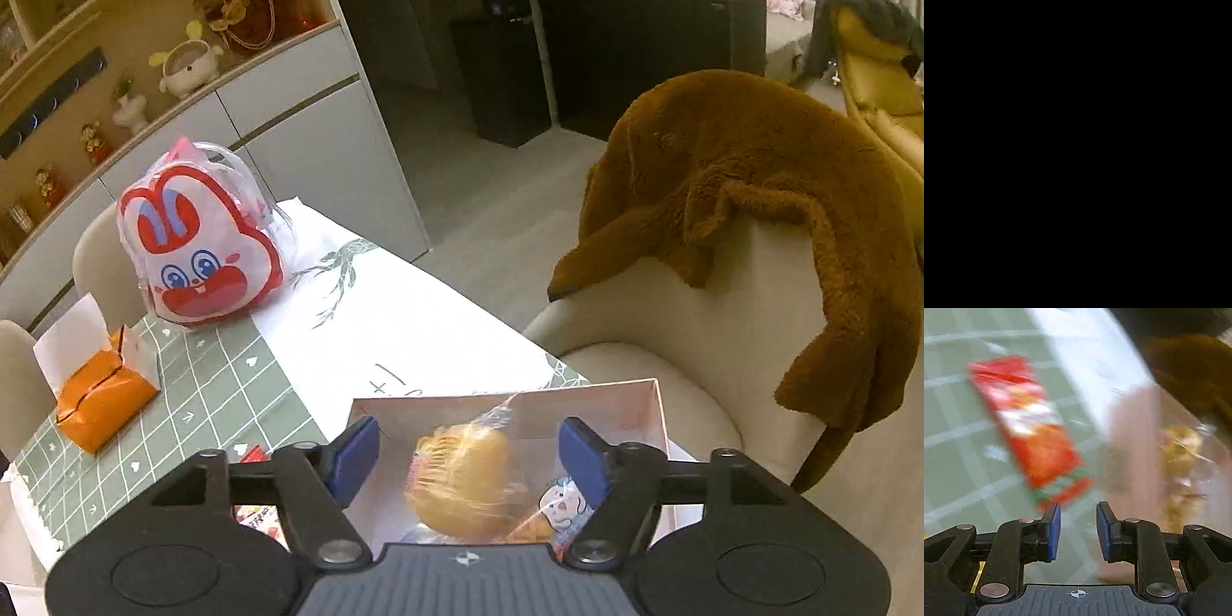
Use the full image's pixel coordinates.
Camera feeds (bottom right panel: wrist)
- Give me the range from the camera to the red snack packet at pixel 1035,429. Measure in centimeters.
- roughly 22.9 cm
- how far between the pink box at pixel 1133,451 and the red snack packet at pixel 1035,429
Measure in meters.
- roughly 0.096 m
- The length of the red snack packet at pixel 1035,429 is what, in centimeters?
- roughly 13.8 cm
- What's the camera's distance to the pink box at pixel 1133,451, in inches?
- roughly 10.4 in
